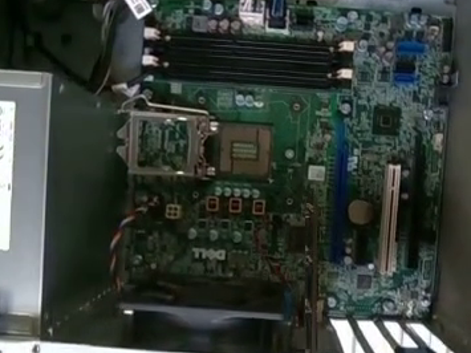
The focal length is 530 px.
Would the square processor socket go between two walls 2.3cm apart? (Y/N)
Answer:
N
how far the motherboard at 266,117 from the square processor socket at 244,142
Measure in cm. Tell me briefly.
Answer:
~2.6cm
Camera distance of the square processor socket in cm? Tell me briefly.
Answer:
About 41.5cm.
